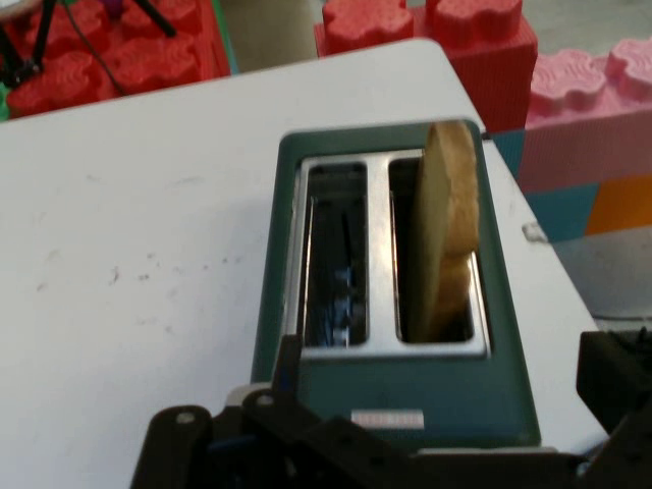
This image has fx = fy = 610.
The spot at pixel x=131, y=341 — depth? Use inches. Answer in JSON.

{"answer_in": 19.7}

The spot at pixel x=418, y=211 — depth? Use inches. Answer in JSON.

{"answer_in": 14.3}

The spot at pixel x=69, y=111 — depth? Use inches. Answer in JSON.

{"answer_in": 28.6}

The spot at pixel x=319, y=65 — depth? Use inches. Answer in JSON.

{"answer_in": 28.3}

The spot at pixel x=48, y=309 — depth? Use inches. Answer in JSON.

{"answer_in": 21.1}

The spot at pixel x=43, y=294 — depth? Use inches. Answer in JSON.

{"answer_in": 21.5}

